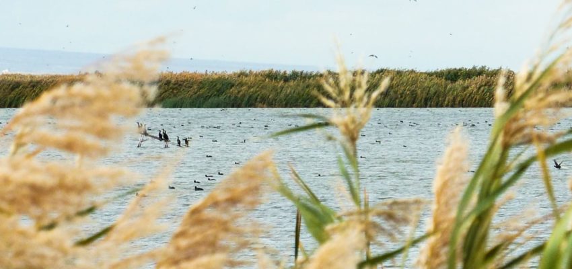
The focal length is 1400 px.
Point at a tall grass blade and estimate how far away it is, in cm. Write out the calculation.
Position in the image: (297, 235)
Edges: (295, 263), (299, 209)
Size in pixels = sqrt((299 - 295)**2 + (263 - 209)**2) = 54 px
Actual size ~ 16.6 cm
Depth = focal length * actual size / size in pixels = 1400 * 16.6 / 54 = 430.4 cm
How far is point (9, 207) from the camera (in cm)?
254.4
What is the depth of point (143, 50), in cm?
269.8
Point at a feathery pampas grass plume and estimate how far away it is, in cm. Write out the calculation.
Position in the image: (350, 101)
Edges: (339, 53), (353, 152)
Size in pixels = sqrt((353 - 339)**2 + (152 - 53)**2) = 100 px
Actual size ~ 27.0 cm
Depth = focal length * actual size / size in pixels = 1400 * 27.0 / 100 = 378.0 cm
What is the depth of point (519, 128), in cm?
333.8
